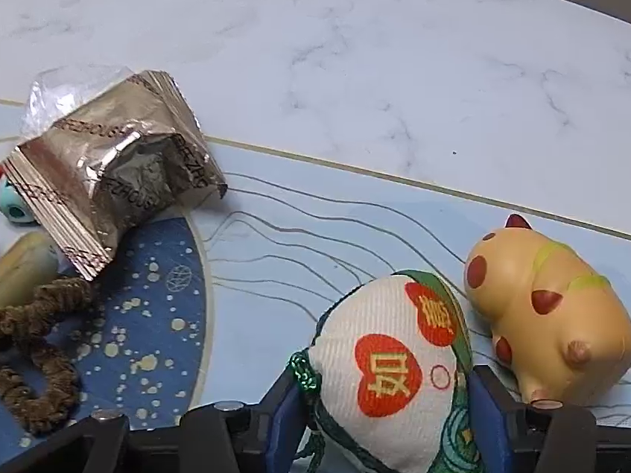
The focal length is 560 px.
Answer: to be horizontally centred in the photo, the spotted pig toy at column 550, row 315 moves left.
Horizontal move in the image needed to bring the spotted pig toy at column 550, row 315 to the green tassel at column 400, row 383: left.
